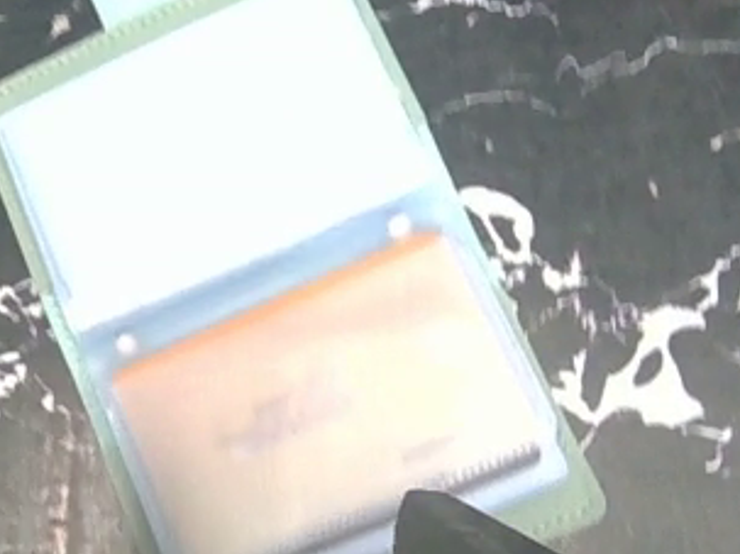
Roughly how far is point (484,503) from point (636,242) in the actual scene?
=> 7.3 cm.
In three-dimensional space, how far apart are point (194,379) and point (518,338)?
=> 7.6 cm.
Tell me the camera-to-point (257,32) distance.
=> 26.9 cm.
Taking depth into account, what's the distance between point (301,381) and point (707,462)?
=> 9.3 cm.
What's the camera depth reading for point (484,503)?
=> 24.7 cm.
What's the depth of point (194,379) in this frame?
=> 25.1 cm.
